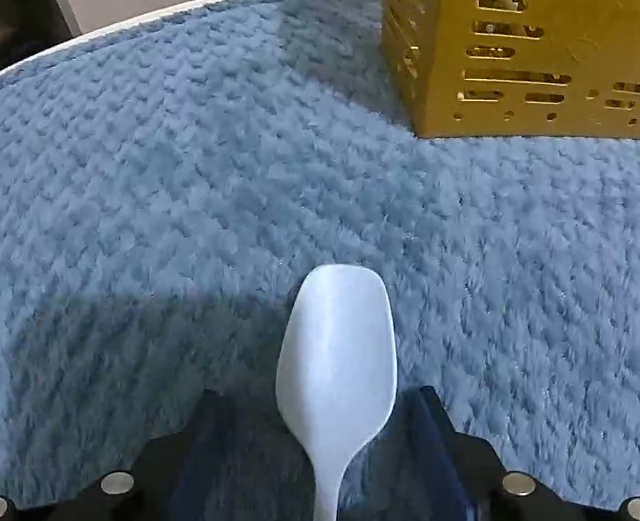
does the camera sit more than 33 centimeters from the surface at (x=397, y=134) No.
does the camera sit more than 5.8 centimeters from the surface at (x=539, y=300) Yes.
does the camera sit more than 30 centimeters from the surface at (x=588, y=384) No.
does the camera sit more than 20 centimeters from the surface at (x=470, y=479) No.
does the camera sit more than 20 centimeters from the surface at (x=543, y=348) No.
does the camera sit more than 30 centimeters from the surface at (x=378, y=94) No.
